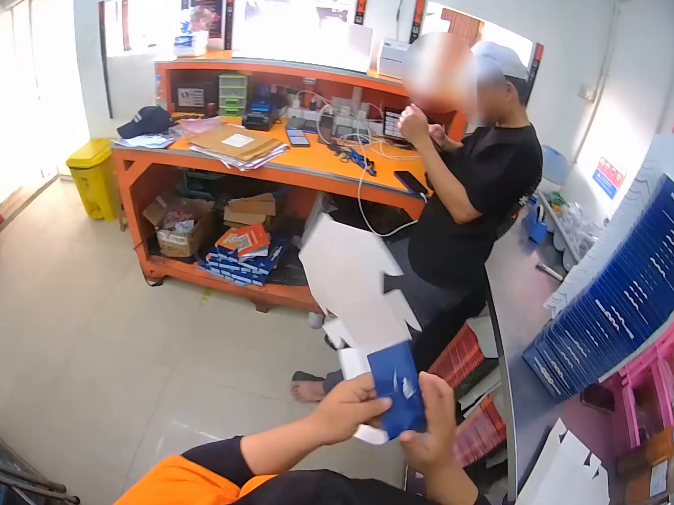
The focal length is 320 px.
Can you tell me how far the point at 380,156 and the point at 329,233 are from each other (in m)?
0.957

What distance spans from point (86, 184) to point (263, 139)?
1735mm

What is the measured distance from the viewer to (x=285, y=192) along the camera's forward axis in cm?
173.6

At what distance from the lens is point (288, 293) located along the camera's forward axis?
1.671 m

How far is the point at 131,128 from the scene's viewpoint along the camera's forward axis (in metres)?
1.112

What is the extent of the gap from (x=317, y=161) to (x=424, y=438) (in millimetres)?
1047

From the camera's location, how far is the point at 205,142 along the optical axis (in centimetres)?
111.6

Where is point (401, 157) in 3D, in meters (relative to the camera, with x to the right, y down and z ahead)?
(0.280, -0.400, 1.276)

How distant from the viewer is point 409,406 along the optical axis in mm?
339

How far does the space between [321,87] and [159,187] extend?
104.4cm

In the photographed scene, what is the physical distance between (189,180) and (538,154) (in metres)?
1.849

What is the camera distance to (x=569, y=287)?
63.8 cm

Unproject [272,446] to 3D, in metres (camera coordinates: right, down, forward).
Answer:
(-0.066, 0.217, 0.297)

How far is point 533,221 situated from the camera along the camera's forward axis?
3.754ft

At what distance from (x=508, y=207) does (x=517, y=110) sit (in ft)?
1.033

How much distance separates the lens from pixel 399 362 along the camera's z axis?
1.111 feet

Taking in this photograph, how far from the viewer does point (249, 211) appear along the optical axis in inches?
70.34

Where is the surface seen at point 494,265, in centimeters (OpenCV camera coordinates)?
(49.5, 4.0, 89.8)
